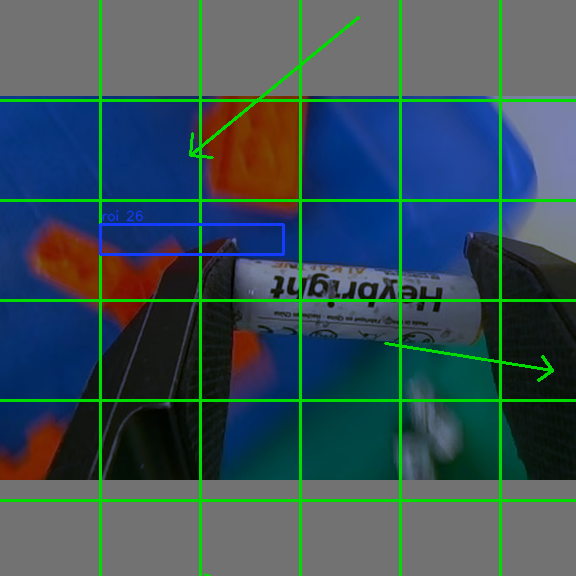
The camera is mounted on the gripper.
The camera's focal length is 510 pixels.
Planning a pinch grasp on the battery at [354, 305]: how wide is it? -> About 0.013 m across.
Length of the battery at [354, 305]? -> Best guess, 0.046 m.
